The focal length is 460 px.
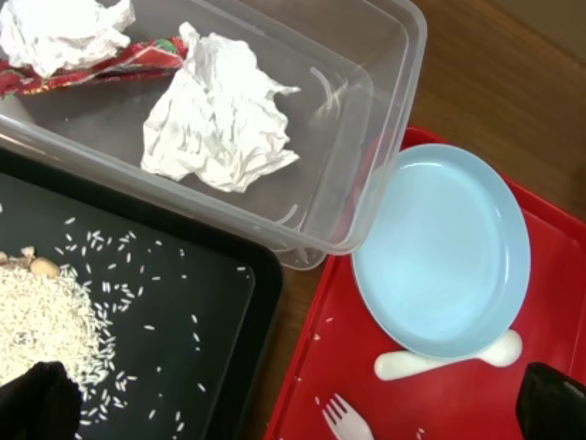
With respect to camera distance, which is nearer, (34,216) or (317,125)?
(34,216)

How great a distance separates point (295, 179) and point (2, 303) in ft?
0.734

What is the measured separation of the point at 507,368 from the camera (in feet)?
1.378

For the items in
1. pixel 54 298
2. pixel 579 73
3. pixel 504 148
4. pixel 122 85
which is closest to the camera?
pixel 54 298

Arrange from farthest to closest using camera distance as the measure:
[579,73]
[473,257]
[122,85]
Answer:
[579,73] > [473,257] > [122,85]

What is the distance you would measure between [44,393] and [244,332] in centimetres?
26.6

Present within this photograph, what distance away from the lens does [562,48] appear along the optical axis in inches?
20.09

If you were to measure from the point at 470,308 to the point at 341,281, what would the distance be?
13.0 centimetres

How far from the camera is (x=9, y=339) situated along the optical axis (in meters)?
0.294

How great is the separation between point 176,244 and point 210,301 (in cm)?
4.9

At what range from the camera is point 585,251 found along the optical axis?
0.471m

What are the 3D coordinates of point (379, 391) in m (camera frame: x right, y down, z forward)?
(0.071, 0.141, 0.376)

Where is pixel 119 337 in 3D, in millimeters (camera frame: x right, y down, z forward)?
(-120, 81, 318)

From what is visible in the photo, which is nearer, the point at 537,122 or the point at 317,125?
the point at 317,125

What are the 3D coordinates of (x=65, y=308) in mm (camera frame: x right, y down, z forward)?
(-152, 60, 309)

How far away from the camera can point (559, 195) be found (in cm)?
47.8

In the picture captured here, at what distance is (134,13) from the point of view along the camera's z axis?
355mm

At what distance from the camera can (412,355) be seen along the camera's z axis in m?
0.382

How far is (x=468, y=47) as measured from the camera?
466mm

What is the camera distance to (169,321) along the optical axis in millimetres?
331

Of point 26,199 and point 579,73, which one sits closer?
point 26,199

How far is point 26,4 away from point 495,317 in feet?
1.445

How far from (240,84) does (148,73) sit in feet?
0.222
